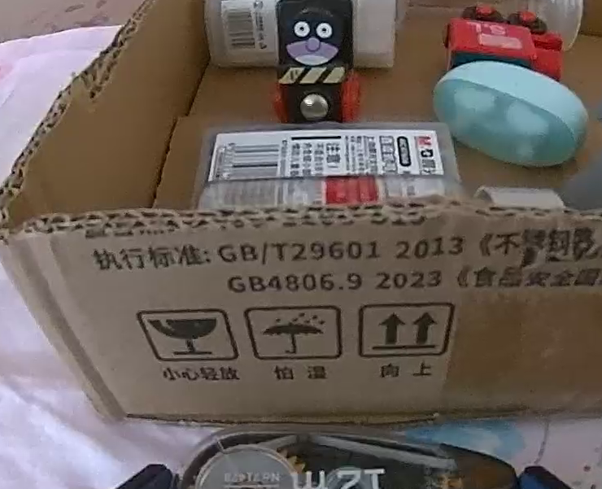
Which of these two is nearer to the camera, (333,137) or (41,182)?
(41,182)

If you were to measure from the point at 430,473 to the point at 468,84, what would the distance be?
0.462 ft

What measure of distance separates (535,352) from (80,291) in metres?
0.10

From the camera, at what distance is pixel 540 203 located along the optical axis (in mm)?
142

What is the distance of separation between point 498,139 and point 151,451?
0.496ft

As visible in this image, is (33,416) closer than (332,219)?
No

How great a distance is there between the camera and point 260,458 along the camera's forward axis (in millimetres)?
138

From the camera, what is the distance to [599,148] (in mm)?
223

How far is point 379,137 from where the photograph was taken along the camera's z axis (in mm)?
204

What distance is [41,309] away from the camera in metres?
0.13

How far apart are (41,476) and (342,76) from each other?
0.520 ft

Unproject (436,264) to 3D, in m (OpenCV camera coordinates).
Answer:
(0.025, 0.003, 0.113)

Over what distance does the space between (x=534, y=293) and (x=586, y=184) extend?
63 millimetres

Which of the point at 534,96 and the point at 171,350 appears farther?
the point at 534,96

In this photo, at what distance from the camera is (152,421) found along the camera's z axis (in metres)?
0.16

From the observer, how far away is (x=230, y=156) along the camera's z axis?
201mm

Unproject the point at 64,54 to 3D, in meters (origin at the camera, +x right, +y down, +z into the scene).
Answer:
(-0.139, -0.115, 0.328)

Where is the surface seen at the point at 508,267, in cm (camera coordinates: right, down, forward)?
(4.0, 0.4, 11.3)

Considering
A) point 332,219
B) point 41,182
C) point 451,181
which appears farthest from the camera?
point 451,181

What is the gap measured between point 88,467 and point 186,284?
0.239 ft

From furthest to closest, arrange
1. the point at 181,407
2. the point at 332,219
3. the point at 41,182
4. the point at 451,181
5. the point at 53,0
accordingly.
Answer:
the point at 53,0 > the point at 451,181 > the point at 181,407 > the point at 41,182 > the point at 332,219

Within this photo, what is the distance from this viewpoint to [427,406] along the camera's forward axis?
15.0cm

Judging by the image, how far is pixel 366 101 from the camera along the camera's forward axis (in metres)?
0.25
